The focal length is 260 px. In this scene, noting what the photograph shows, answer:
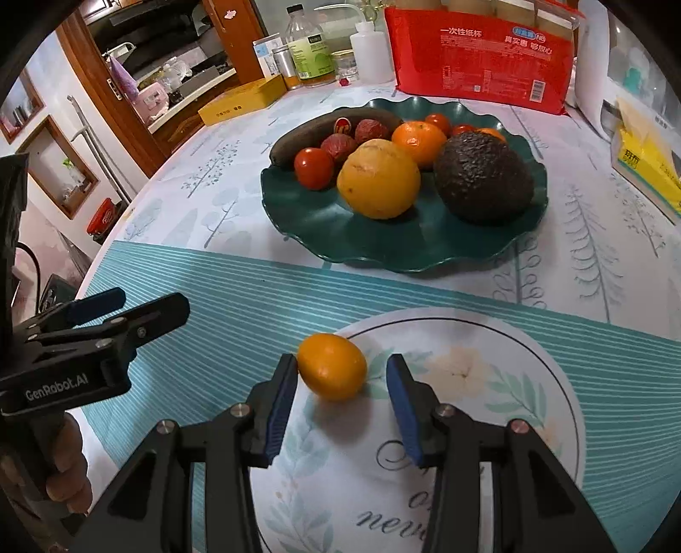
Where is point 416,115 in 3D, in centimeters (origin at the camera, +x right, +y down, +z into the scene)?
(8.2, -19.5, 23.0)

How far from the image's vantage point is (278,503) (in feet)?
0.351

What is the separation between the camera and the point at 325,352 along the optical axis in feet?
0.380

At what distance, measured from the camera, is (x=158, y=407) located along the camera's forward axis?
0.150 metres

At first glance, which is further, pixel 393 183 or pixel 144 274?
pixel 144 274

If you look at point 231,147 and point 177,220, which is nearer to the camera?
point 177,220

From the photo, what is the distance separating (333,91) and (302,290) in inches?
16.09

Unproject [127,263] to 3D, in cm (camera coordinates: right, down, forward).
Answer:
(-28.1, -3.9, 25.4)

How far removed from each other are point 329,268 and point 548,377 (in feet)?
0.513

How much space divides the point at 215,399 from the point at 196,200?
0.240m

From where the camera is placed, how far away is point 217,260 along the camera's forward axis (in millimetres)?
204

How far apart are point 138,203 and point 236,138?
0.710ft

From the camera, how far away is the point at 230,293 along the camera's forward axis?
0.602ft

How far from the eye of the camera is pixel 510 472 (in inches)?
1.98

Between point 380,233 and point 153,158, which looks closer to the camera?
point 380,233

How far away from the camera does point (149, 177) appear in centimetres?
90.6

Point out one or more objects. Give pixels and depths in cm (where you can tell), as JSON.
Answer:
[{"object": "avocado", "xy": [483, 177], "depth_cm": 12.3}, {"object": "dark green dish", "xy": [383, 247], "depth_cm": 15.9}, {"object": "white flowered plate", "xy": [489, 374], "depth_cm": 11.8}, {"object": "small orange fruit", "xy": [332, 367], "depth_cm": 11.2}, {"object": "yellow tissue pack", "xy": [647, 166]}, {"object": "yellow box", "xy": [242, 100], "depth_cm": 38.1}]

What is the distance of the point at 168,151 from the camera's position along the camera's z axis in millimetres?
951
